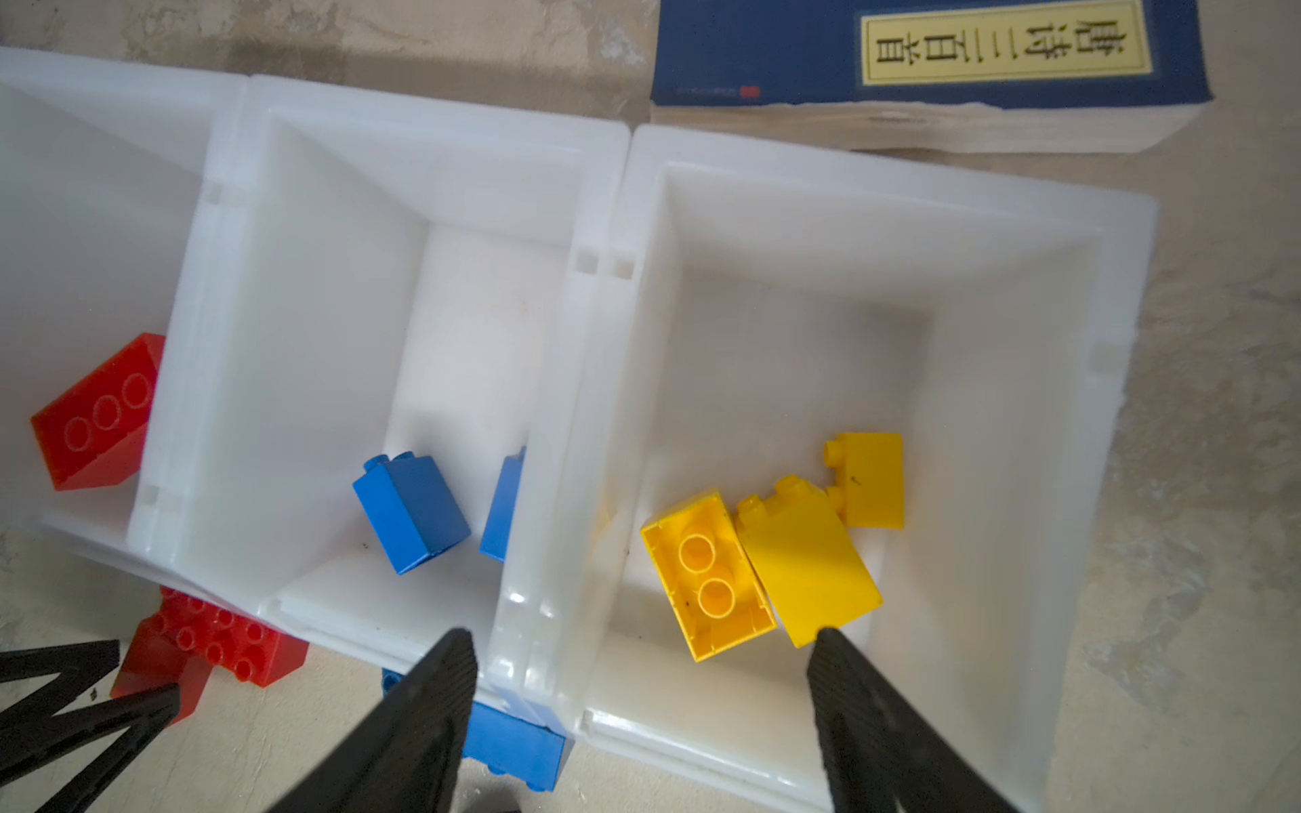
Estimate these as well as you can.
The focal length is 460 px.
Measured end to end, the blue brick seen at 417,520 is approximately 44 mm.
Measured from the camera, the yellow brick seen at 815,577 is 153 mm away.
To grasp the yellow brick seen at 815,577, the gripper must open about 32 mm.
